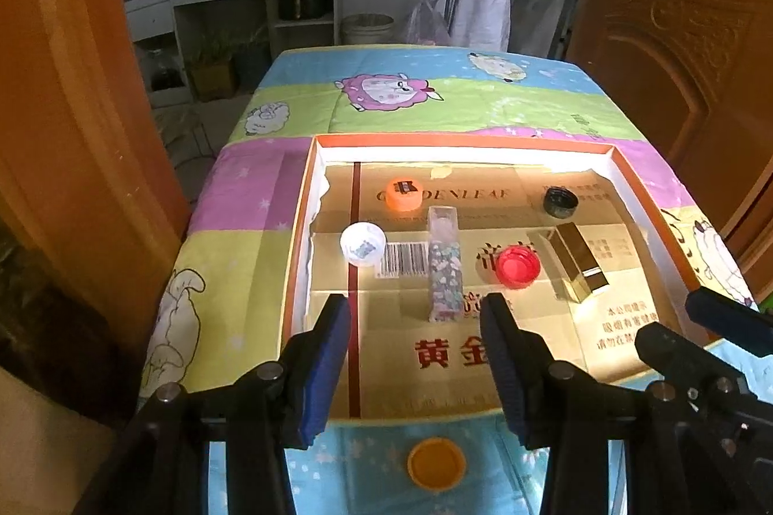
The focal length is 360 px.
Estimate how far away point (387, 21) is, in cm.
176.1
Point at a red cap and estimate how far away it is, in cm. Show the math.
Position in the image: (516, 267)
Opposite edges: (510, 245), (524, 288)
Size in pixels = √((524 - 510)² + (288 - 245)²) = 45 px
Real size ≈ 3.2 cm
Depth = focal length · real size / size in pixels = 360 · 3.2 / 45 = 25.6 cm
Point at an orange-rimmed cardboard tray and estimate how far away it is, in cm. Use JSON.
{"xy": [301, 246], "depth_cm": 23.1}
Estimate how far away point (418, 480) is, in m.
0.146
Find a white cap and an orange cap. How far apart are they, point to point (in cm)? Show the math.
White cap: at (363, 245), depth ≈ 23.8 cm
Orange cap: at (404, 193), depth ≈ 27.8 cm
Difference in the image plane ≈ 4.5 cm
Depth difference = 27.8 - 23.8 = 4.0 cm
Straight-line distance = √(difference in the image plane² + depth difference²) = √(4.5² + 4.0²) = 6.0 cm
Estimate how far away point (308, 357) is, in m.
0.084
